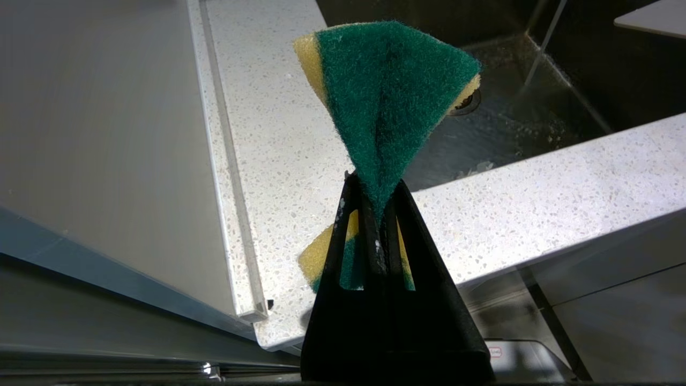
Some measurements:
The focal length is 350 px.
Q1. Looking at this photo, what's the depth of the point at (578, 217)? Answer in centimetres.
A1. Approx. 33.8 centimetres

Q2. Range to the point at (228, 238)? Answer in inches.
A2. Approx. 12.7 inches

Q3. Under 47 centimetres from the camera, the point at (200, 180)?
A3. Yes

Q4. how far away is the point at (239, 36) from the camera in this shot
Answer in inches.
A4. Approx. 19.1 inches

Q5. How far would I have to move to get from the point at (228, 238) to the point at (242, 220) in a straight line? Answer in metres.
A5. Approx. 0.026 metres

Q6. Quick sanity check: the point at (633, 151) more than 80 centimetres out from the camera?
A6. No

